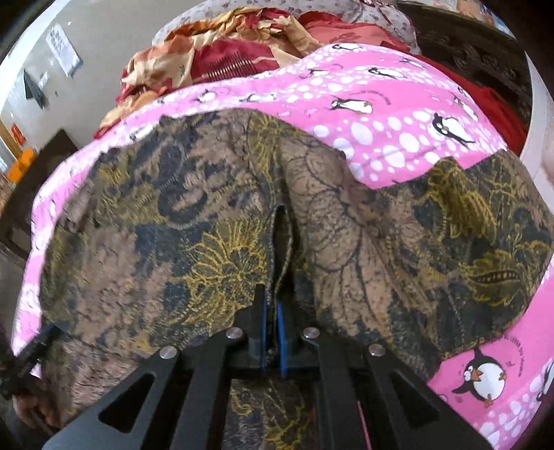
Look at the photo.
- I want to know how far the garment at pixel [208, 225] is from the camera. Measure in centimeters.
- 16.1 cm.
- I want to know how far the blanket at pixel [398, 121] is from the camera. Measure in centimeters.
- 15.0 cm.
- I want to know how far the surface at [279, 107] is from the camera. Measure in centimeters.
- 20.2 cm.
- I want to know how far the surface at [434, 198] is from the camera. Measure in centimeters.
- 11.9 cm.
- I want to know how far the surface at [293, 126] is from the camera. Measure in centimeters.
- 17.4 cm.
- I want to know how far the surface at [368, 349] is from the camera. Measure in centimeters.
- 6.5 cm.
